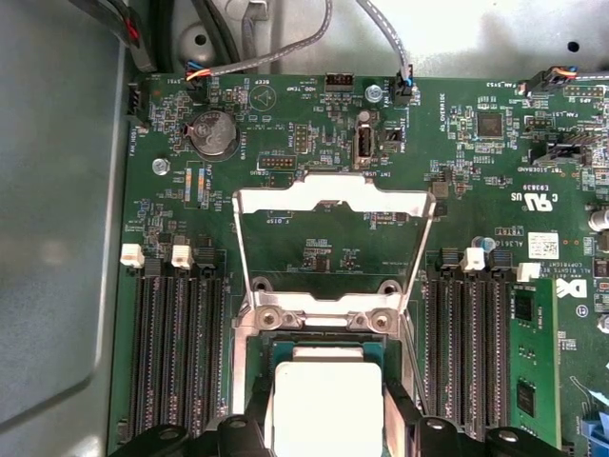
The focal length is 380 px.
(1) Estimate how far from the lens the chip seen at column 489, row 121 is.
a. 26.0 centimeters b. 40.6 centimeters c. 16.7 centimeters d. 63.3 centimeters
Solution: c
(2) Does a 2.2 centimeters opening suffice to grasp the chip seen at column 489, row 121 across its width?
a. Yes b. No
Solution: a
